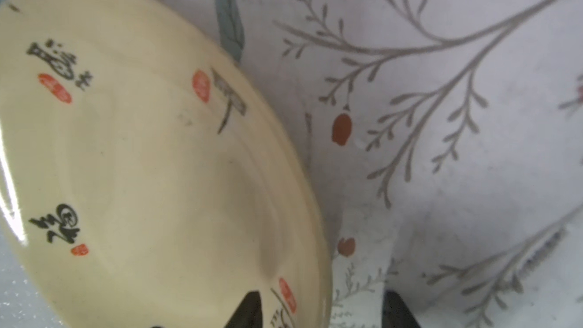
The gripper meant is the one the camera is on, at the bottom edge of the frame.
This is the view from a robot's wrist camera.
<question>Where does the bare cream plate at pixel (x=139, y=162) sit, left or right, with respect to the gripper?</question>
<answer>left</answer>
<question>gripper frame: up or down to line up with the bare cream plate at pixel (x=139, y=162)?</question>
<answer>Up.</answer>
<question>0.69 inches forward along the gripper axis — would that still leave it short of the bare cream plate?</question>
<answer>Yes.</answer>
